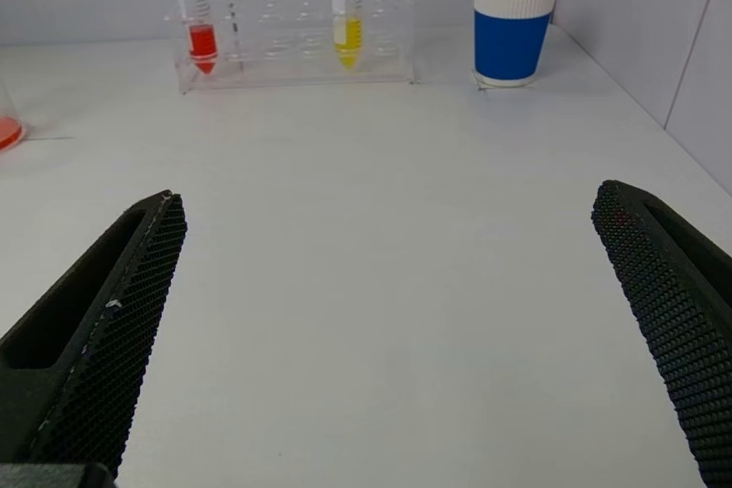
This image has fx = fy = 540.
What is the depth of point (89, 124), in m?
0.501
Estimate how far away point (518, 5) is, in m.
0.469
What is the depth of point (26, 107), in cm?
53.9
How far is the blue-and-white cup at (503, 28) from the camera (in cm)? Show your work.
Physical span ≈ 6.3 cm
Endpoints: (474, 28), (546, 28)
Span in pixels = 546 − 474 = 72 px
Depth = focal length × physical span ÷ span in pixels = 540 × 6.3 ÷ 72 = 47.2 cm
